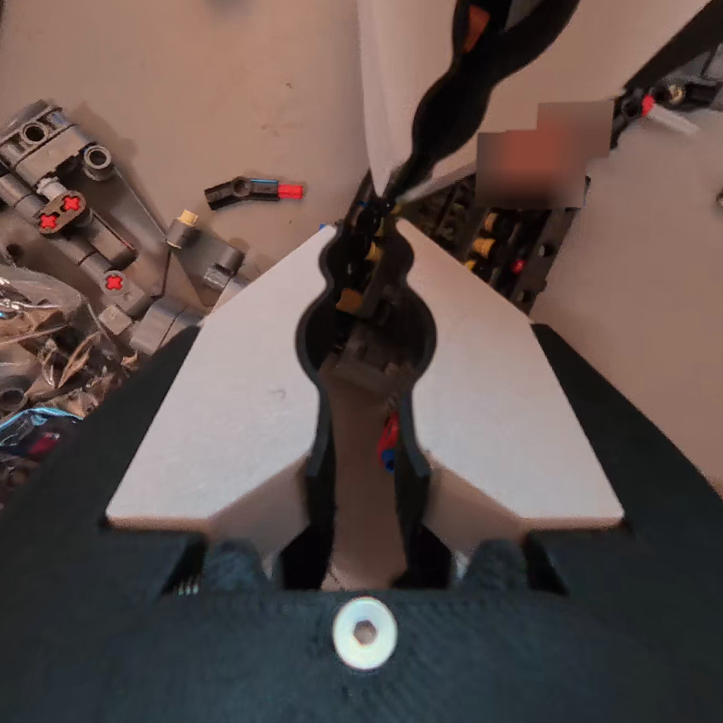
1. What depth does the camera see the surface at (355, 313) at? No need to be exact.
Close to 16 cm.
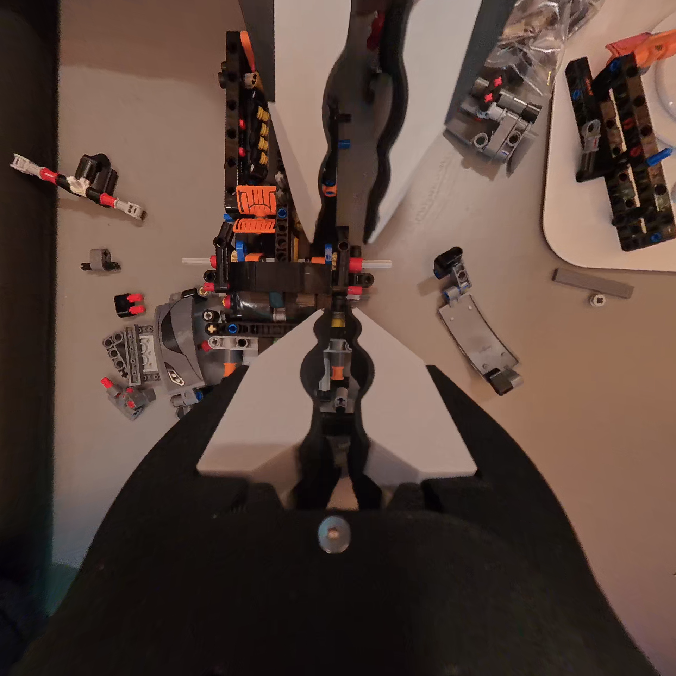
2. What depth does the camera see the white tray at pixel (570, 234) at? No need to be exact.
Close to 18 cm.
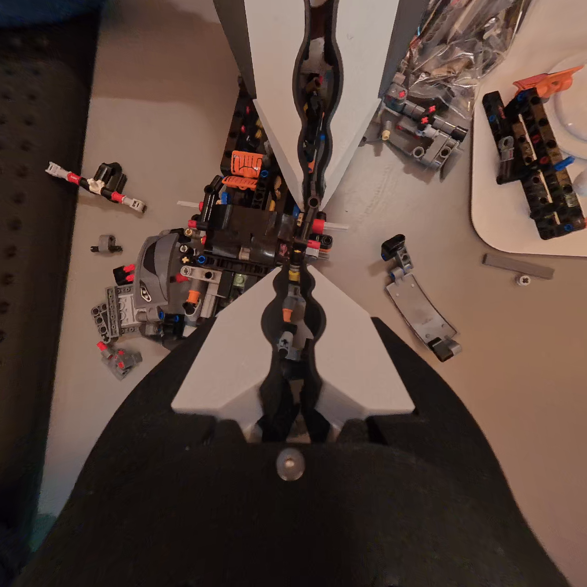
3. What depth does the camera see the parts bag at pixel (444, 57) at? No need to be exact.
Close to 18 cm.
